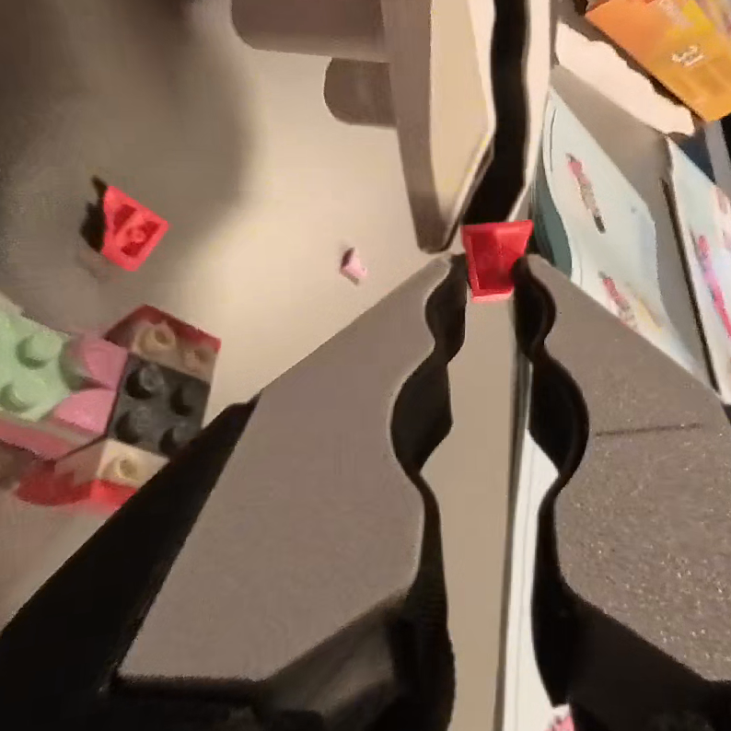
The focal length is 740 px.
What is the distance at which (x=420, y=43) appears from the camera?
0.14 metres

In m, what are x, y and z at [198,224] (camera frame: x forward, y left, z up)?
(0.202, 0.041, 0.038)

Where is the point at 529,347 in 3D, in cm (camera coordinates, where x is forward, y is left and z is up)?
(12.3, -2.9, 0.3)

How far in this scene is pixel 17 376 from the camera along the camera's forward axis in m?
0.12

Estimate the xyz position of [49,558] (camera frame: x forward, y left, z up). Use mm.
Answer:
(154, 57, -35)

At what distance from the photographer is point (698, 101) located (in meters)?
0.61

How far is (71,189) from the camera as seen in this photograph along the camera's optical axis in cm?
18.0

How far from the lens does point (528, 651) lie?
0.787 ft

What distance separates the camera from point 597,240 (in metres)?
0.37

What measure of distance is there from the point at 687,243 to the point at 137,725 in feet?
1.62

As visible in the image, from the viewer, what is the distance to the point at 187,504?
87mm

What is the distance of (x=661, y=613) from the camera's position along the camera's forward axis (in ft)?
0.22

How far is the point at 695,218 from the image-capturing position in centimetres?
51.7
